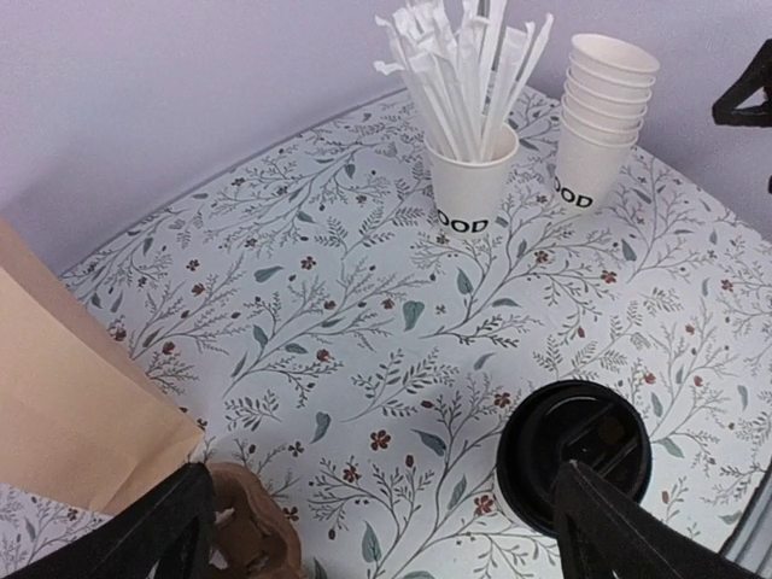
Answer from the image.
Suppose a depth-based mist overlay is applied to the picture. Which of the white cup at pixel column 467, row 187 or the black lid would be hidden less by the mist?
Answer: the black lid
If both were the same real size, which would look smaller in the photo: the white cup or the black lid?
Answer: the white cup
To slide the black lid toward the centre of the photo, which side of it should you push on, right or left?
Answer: right
